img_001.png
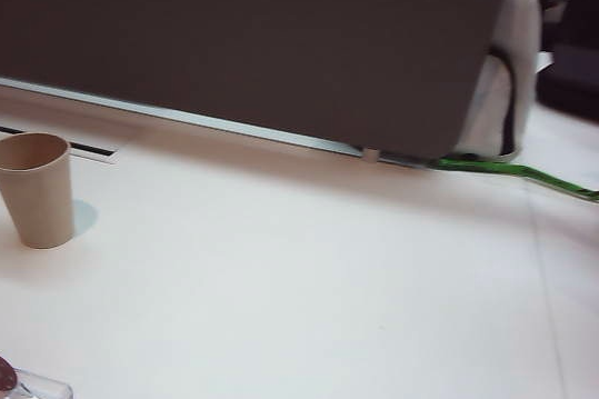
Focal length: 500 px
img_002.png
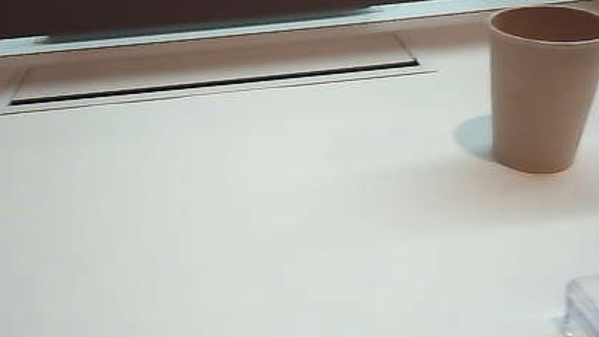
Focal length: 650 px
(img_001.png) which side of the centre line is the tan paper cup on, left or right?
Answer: Left.
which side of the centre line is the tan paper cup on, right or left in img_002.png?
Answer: Right.
